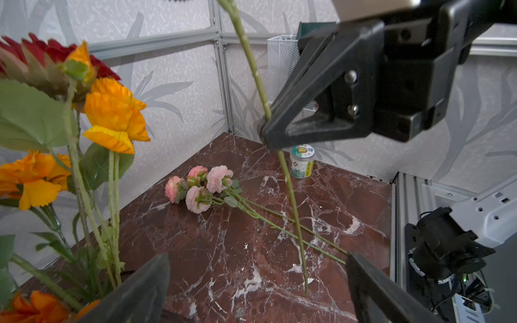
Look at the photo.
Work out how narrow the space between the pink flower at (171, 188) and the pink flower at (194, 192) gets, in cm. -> 4.1 centimetres
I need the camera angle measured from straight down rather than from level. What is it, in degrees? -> 52 deg
